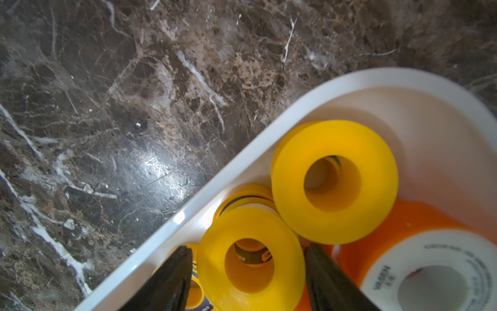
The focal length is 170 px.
Prompt: How far apart are the jaw tips and the yellow spool at (289, 263)? A rough figure will do. Spell it out.
Response: Two centimetres.

Prompt: Horizontal and vertical move so the jaws point at the storage box at (242, 157)? A rough figure will do. Spell it out.
Response: Zero centimetres left, six centimetres up.

